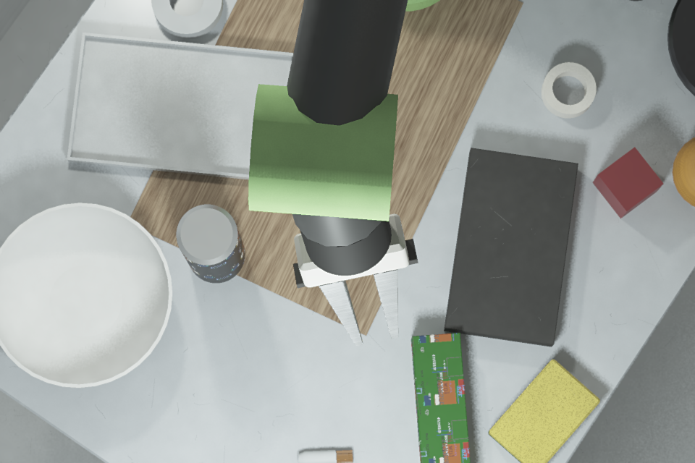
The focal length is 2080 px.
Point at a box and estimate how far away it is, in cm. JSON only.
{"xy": [511, 247], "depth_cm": 189.5}
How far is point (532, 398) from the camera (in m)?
1.87
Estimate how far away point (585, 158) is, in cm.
193.3
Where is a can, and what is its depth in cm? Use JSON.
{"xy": [211, 243], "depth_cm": 178.5}
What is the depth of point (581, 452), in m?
2.54
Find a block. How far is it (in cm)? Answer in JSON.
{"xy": [628, 182], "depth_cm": 188.6}
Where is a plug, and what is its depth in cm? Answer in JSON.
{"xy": [326, 456], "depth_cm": 187.9}
